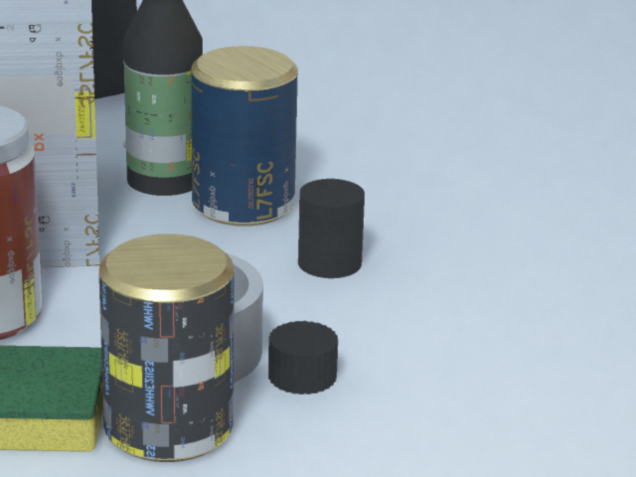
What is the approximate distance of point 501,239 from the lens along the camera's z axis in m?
1.257

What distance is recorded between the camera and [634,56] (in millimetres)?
1576

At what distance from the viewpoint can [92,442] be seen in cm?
100.8

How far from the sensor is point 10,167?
106.8 cm

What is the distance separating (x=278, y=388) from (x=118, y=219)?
9.79 inches

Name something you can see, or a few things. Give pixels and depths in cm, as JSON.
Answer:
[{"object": "cylinder", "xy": [331, 228], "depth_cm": 118.2}]

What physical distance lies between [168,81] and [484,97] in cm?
32.8

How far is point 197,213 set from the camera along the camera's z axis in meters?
1.281

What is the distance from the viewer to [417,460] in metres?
1.013

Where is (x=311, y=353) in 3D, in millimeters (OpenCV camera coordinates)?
(-4, 68, 1062)

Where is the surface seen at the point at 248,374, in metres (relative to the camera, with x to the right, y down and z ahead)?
(-0.042, 0.082, 1.090)

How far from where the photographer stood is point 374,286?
119.2cm

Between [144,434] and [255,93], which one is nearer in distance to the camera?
[144,434]

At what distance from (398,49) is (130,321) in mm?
670

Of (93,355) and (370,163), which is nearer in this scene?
(93,355)

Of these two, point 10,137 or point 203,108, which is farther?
point 203,108

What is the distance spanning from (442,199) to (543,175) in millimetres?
91

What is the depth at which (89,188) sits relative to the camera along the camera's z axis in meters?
1.179
